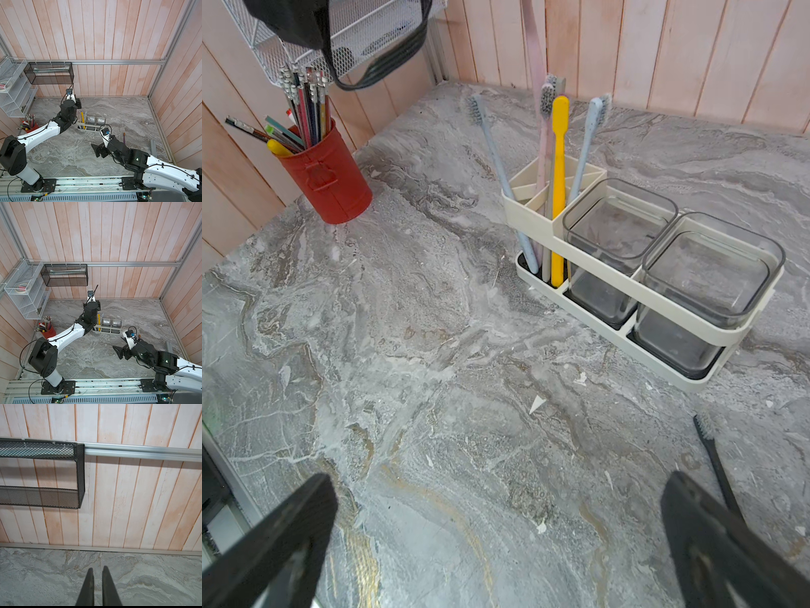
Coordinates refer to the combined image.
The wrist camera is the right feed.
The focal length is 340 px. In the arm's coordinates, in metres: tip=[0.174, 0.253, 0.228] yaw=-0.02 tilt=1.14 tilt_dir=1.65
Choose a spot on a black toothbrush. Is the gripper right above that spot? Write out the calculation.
Black toothbrush: at (712, 457)
Where the gripper would land: (560, 552)
Error right in the picture ≈ 0.129 m
Error up in the picture ≈ 0.059 m
Picture right, in the arm's axes = (cos(yaw), sin(yaw)) = (cos(-0.02), sin(-0.02)) = (1.000, -0.020)
Picture up, in the arm's axes = (-sin(yaw), cos(yaw)) = (0.020, 1.000)
Move = error right × picture right + error up × picture up = 0.129 × (1.000, -0.020) + 0.059 × (0.020, 1.000) = (0.130, 0.056) m
New position = tip + move = (0.174, 0.253) + (0.130, 0.056) = (0.304, 0.309) m
Distance to move = √(0.130² + 0.056²) = 0.142 m
Lined up (within 0.02 m)? 0.142 ≥ 0.02, so no
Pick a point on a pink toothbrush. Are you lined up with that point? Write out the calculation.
Pink toothbrush: at (542, 153)
Where the gripper would land: (560, 552)
Error right in the picture ≈ 0.021 m (as if seen from straight overhead; perspective puts the point's pixel left of the landing spot)
Error up in the picture ≈ 0.266 m
Picture right, in the arm's axes = (cos(yaw), sin(yaw)) = (cos(-0.02), sin(-0.02)) = (1.000, -0.020)
Picture up, in the arm's axes = (-sin(yaw), cos(yaw)) = (0.020, 1.000)
Move = error right × picture right + error up × picture up = 0.021 × (1.000, -0.020) + 0.266 × (0.020, 1.000) = (0.026, 0.266) m
New position = tip + move = (0.174, 0.253) + (0.026, 0.266) = (0.200, 0.519) m
Distance to move = √(0.026² + 0.266²) = 0.267 m
Lined up (within 0.02 m)? 0.267 ≥ 0.02, so no
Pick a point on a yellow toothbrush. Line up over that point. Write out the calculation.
Yellow toothbrush: at (559, 183)
Where the gripper would land: (560, 552)
Error right in the picture ≈ 0.033 m
Error up in the picture ≈ 0.248 m
Picture right, in the arm's axes = (cos(yaw), sin(yaw)) = (cos(-0.02), sin(-0.02)) = (1.000, -0.020)
Picture up, in the arm's axes = (-sin(yaw), cos(yaw)) = (0.020, 1.000)
Move = error right × picture right + error up × picture up = 0.033 × (1.000, -0.020) + 0.248 × (0.020, 1.000) = (0.038, 0.247) m
New position = tip + move = (0.174, 0.253) + (0.038, 0.247) = (0.212, 0.500) m
Distance to move = √(0.038² + 0.247²) = 0.250 m
Lined up to begin with (within 0.02 m)? 0.250 ≥ 0.02, so no
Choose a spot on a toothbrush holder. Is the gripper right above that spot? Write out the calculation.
Toothbrush holder: at (526, 213)
Where the gripper would land: (560, 552)
Error right in the picture ≈ -0.001 m
Error up in the picture ≈ 0.241 m
Picture right, in the arm's axes = (cos(yaw), sin(yaw)) = (cos(-0.02), sin(-0.02)) = (1.000, -0.020)
Picture up, in the arm's axes = (-sin(yaw), cos(yaw)) = (0.020, 1.000)
Move = error right × picture right + error up × picture up = -0.001 × (1.000, -0.020) + 0.241 × (0.020, 1.000) = (0.004, 0.241) m
New position = tip + move = (0.174, 0.253) + (0.004, 0.241) = (0.178, 0.494) m
Distance to move = √(0.004² + 0.241²) = 0.241 m
Lined up (within 0.02 m)? 0.241 ≥ 0.02, so no
